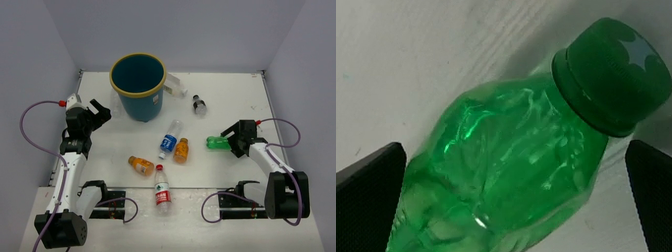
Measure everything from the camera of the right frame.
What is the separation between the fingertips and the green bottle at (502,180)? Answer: ~0.026 metres
